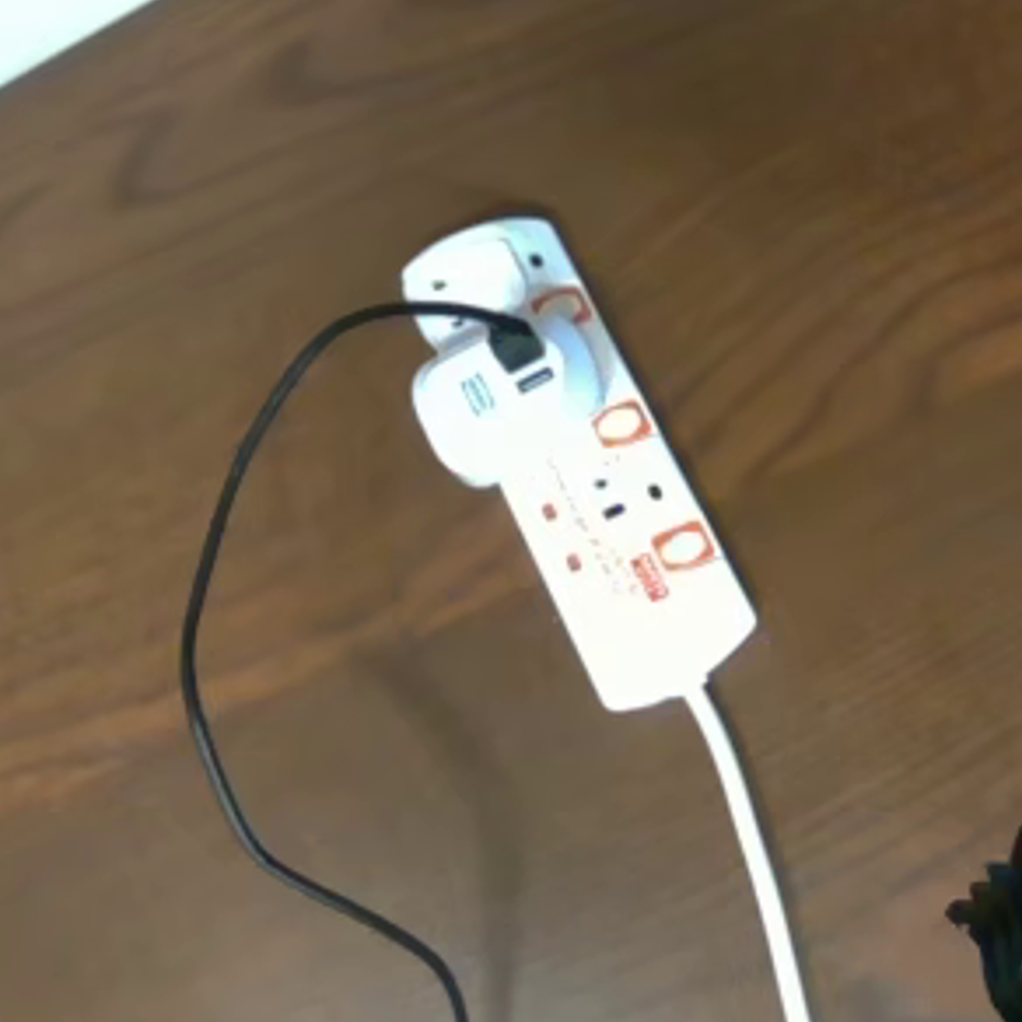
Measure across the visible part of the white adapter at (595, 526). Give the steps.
Real size ≈ 20.6 cm
Edge pixels: (441, 240), (684, 690)
Size in pixels = √((684 - 441)² + (690 - 240)²) = 511 px
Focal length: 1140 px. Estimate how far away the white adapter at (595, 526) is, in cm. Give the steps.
Depth = focal length · real size / size in pixels = 1140 · 20.6 / 511 = 46.0 cm
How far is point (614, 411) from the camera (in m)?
0.449
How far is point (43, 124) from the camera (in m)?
0.575
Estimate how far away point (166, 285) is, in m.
0.539
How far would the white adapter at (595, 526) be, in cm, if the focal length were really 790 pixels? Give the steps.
Depth = focal length · real size / size in pixels = 790 · 20.6 / 511 = 31.8 cm
